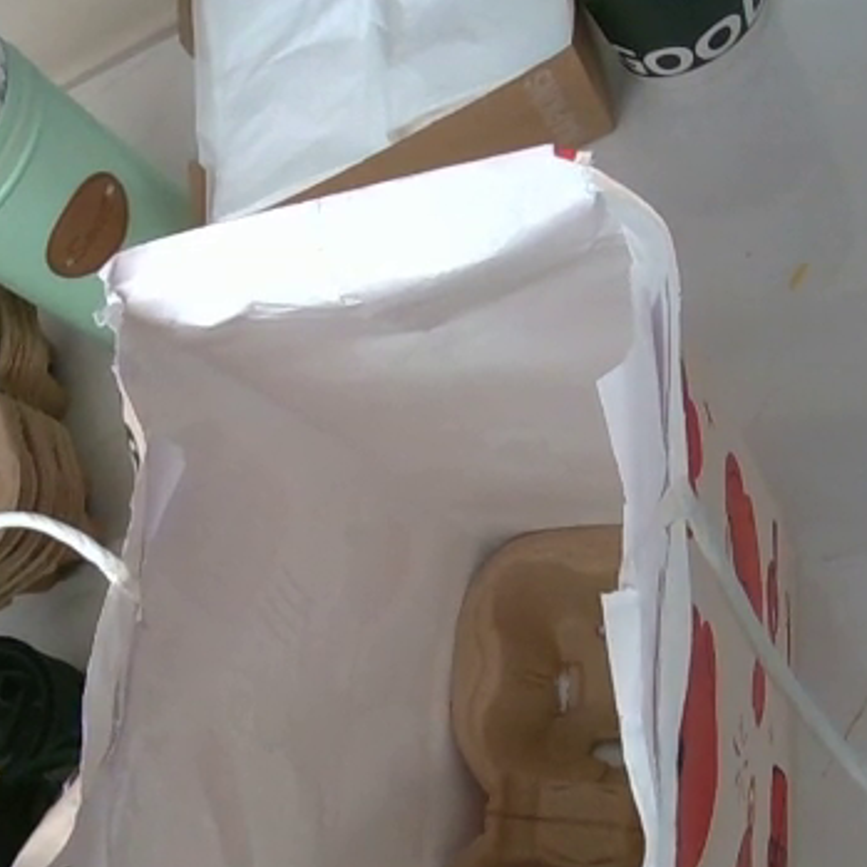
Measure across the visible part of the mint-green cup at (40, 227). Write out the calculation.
True span: about 9.6 cm
Edges: (4, 285), (103, 130)
Span in pixels = sqrt((103 - 4)^2 + (285 - 130)^2) = 184 px
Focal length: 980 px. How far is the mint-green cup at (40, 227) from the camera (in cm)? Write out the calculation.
Depth = focal length * true span / span in pixels = 980 * 9.6 / 184 = 51.1 cm
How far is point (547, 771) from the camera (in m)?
0.361
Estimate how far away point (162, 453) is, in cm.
21.2
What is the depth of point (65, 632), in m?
0.571
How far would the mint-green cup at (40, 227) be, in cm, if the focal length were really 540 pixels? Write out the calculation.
Depth = focal length * true span / span in pixels = 540 * 9.6 / 184 = 28.2 cm
